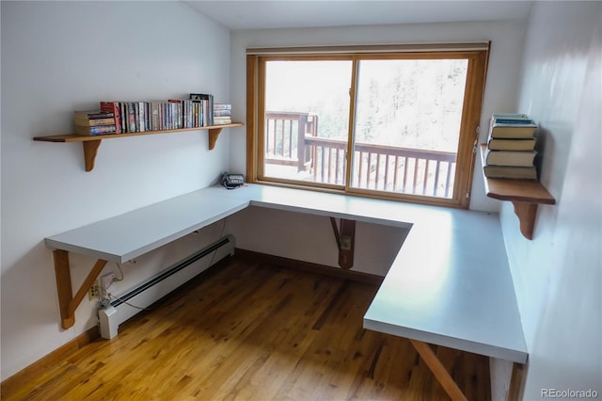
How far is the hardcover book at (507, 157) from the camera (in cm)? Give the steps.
Edge pixels: (484, 157), (534, 158)
Actual size ≈ 18.3 cm
Apparent size = √((534 − 484)² + (158 − 157)²) = 50 px
Focal length ≈ 400 px
Distance = focal length × actual size / apparent size = 400 × 18.3 / 50 = 146.4 cm
